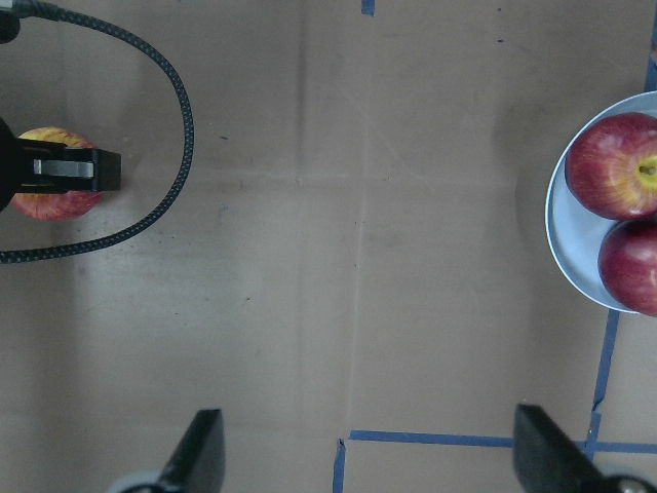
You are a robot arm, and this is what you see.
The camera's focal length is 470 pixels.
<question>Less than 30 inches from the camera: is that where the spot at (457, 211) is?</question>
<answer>yes</answer>
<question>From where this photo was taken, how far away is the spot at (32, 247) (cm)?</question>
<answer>41.6 centimeters or so.</answer>
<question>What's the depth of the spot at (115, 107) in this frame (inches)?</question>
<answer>About 15.5 inches from the camera.</answer>
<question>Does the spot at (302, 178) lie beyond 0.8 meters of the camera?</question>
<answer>no</answer>
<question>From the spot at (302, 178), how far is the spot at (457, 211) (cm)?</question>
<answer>Estimated: 13.6 centimeters.</answer>
